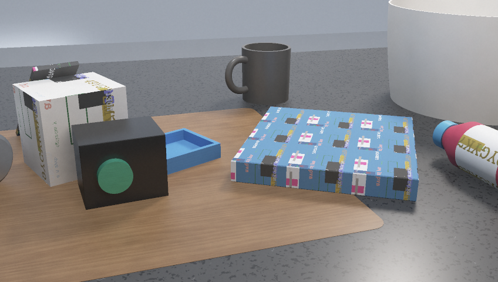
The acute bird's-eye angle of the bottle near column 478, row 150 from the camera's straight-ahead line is 21°.
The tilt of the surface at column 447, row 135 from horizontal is 67°.
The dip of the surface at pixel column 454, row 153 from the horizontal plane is 84°.
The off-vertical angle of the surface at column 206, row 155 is 0°.
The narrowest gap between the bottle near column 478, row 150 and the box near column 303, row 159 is 1.9 cm.
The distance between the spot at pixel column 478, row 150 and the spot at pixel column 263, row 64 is 33.0 cm.
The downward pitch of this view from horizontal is 21°.
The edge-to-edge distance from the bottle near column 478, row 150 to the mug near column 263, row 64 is 25.1 cm.
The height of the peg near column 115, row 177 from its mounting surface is 0.7 cm.
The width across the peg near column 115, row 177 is 3.0 cm.
